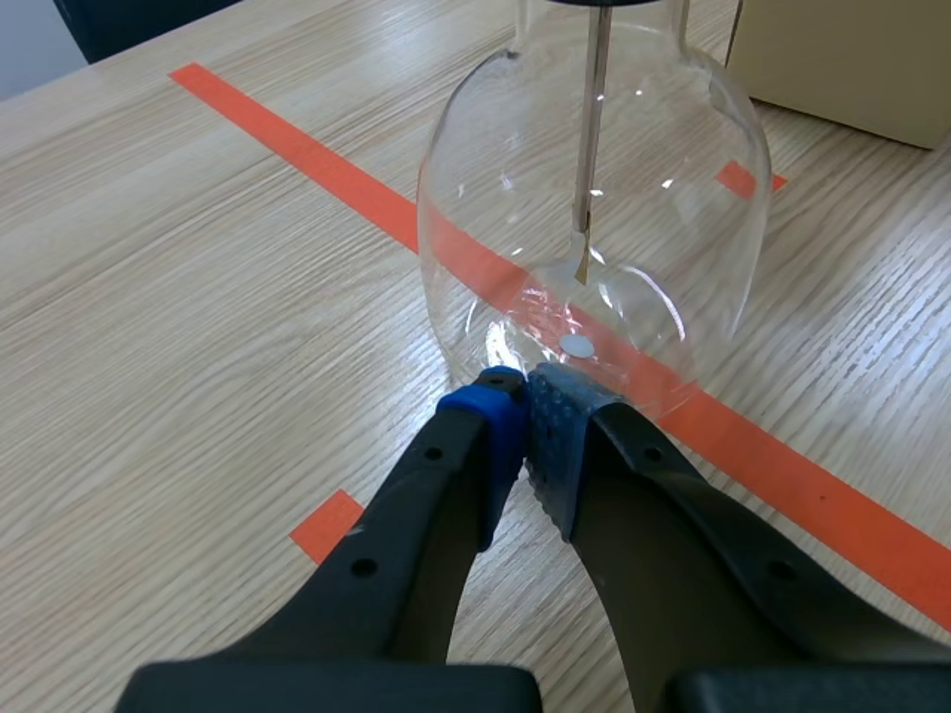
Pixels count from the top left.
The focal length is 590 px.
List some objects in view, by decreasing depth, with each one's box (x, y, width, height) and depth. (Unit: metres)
1. cardboard box: [727, 0, 224, 149]; 0.236 m
2. orange tape strip: [290, 490, 74, 74]; 0.169 m
3. orange tape strip: [172, 64, 779, 567]; 0.147 m
4. orange tape strip: [716, 160, 72, 39]; 0.133 m
5. metal stirring rod: [572, 6, 40, 279]; 0.107 m

